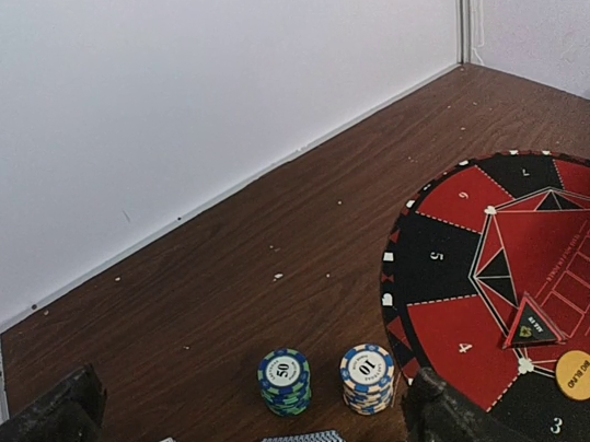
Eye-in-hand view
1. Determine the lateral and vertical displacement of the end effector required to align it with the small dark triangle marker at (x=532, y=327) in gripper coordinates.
26 centimeters right, 12 centimeters down.
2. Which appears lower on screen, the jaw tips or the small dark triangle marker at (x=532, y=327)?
The jaw tips.
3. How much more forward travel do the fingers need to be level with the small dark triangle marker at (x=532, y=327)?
13 centimeters.
